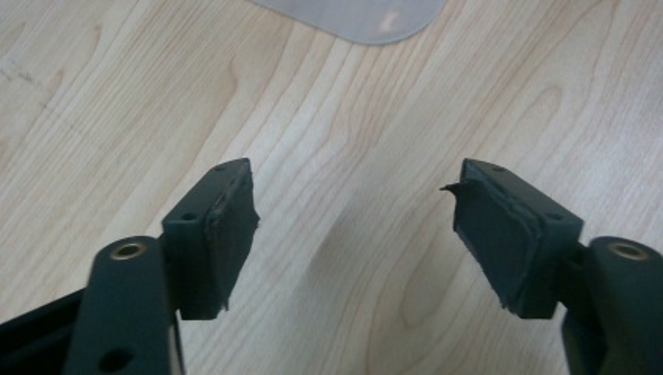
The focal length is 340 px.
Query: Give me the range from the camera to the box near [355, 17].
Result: I'd say 6.1 inches.
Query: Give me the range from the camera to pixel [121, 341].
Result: I'd say 2.0 inches.
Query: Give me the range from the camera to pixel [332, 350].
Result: I'd say 4.6 inches.
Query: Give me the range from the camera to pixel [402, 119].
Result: I'd say 5.4 inches.
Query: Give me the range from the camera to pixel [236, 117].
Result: I'd say 6.0 inches.
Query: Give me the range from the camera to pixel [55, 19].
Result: I'd say 8.0 inches.
